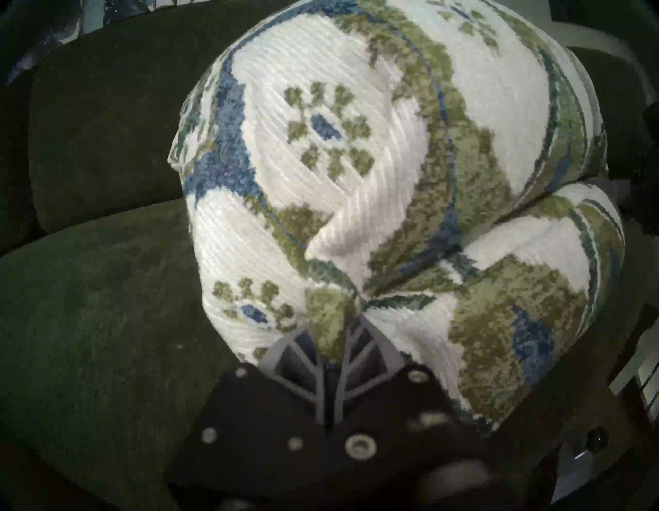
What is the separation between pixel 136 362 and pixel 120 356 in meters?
0.01

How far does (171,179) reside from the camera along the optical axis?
453mm

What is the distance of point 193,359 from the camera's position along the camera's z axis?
0.442 ft

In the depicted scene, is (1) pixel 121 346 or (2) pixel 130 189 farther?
(2) pixel 130 189

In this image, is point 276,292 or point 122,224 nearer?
point 276,292

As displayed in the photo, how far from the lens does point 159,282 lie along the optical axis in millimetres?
193

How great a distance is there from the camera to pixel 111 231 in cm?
30.2

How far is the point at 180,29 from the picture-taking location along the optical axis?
396mm

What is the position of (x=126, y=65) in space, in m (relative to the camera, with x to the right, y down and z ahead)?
(-0.394, -0.371, 0.370)

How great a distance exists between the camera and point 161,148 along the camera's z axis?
0.43 meters

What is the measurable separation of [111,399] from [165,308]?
71 mm

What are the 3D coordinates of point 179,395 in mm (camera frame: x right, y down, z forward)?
(-77, 71, 116)

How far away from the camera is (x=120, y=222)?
0.33m

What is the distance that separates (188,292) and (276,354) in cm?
13.1

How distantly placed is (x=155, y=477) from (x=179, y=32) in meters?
0.67

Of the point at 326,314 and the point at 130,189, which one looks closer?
the point at 326,314

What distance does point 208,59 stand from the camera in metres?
0.42

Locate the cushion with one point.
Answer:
(355, 160)
